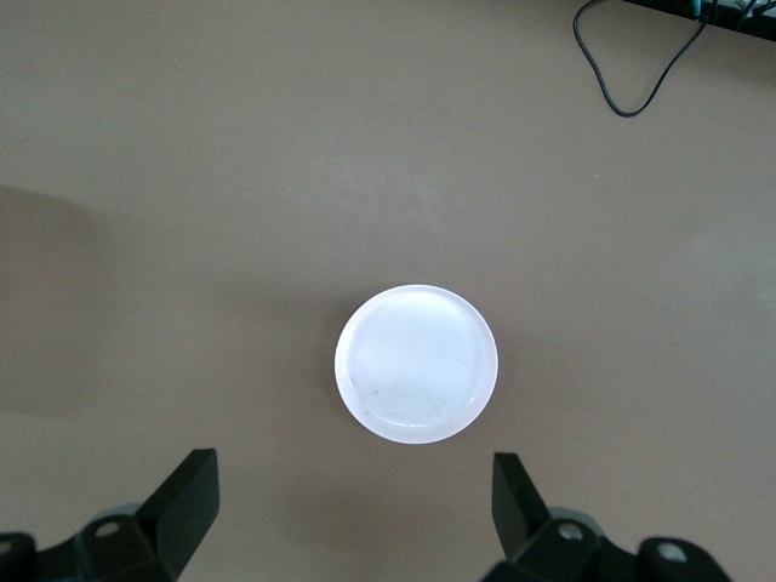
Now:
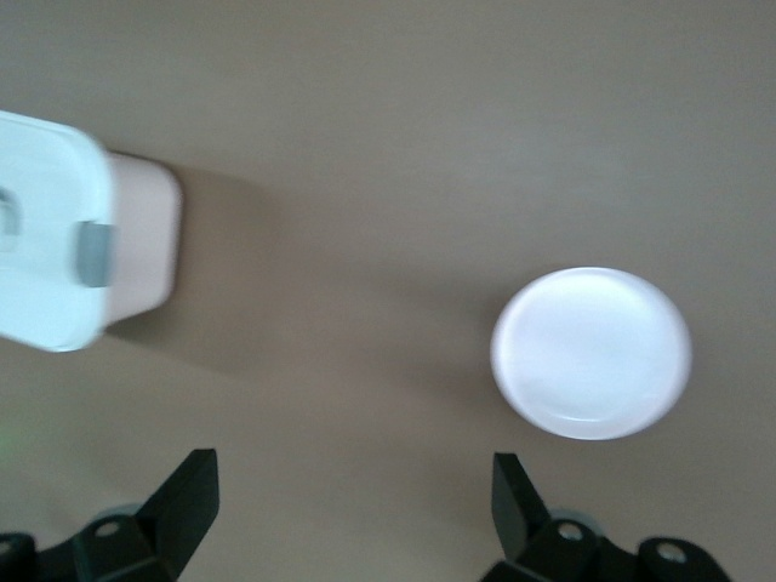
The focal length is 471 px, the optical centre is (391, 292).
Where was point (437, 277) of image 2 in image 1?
[276, 298]
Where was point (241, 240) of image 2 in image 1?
[58, 264]
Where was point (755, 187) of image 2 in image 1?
[541, 216]
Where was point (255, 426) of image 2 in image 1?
[79, 470]
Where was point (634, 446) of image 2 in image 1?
[462, 445]
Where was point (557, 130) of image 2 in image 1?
[382, 161]
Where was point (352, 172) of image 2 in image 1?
[184, 194]
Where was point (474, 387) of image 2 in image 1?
[317, 404]
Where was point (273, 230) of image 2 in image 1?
[96, 254]
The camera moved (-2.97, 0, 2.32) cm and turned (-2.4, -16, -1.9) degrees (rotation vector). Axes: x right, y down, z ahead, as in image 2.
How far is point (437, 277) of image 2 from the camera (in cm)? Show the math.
Match in image 1: (276, 298)
Lens distortion: small
With the camera's turn undone = (276, 298) rotated by (2.4, 16, 1.9) degrees = (410, 277)
Shift in x = 410 - 437 = -27 px
Pixels from centre = 410 - 391 = 19 px
Depth = (focal length * move right - pixels from centre * move ahead) / shift = (471 * (-2.97) - 19 * 2.32) / (-27) = (-1398.87 - 44.08) / (-27) = -1442.95 / (-27) = 53.4 cm
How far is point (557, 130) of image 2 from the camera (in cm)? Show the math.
Match in image 1: (382, 161)
Lens distortion: small
With the camera's turn undone = (382, 161) rotated by (2.4, 16, 1.9) degrees = (522, 136)
Shift in x = 522 - 557 = -35 px
Pixels from centre = 522 - 391 = 131 px
Depth = (focal length * move right - pixels from centre * move ahead) / shift = (471 * (-2.97) - 131 * 2.32) / (-35) = (-1398.87 - 303.92) / (-35) = -1702.79 / (-35) = 48.7 cm
